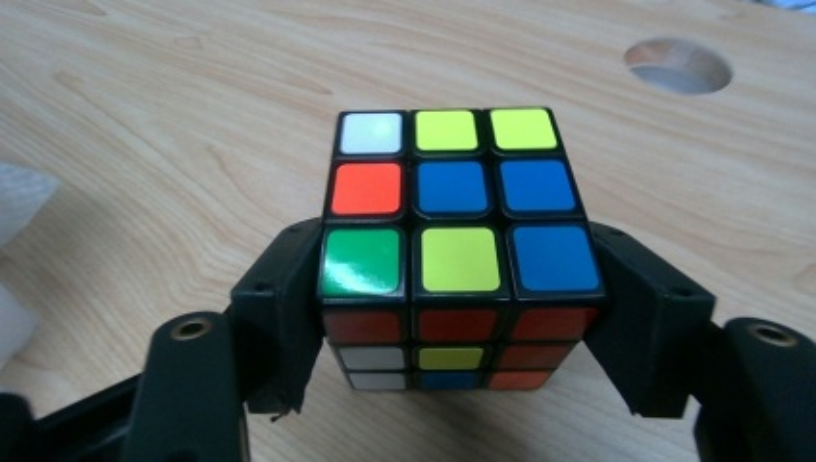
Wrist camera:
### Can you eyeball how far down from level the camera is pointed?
54°

